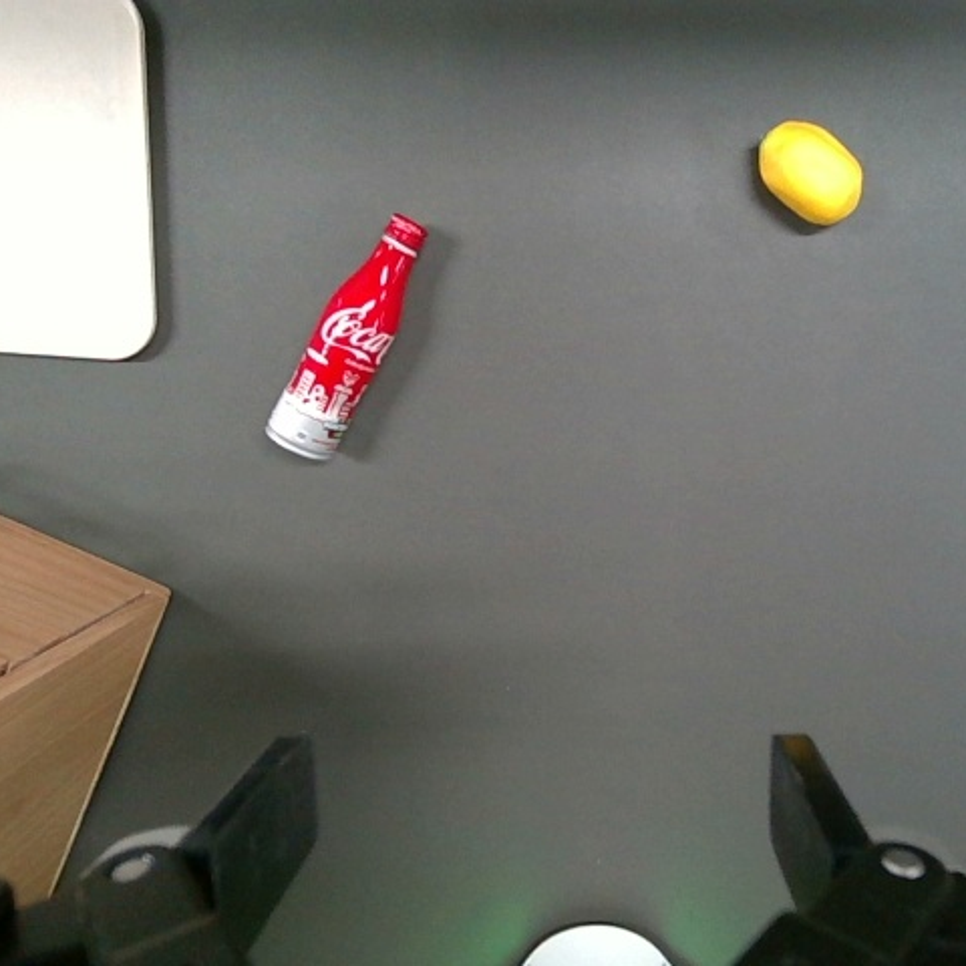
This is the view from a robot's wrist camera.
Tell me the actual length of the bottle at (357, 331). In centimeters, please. 18.9 cm
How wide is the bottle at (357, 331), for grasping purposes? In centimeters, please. 5.0 cm
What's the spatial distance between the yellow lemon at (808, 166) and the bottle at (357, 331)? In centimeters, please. 33.6 cm
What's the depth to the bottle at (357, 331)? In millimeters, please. 549 mm
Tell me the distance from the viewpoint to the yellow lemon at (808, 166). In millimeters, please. 536 mm
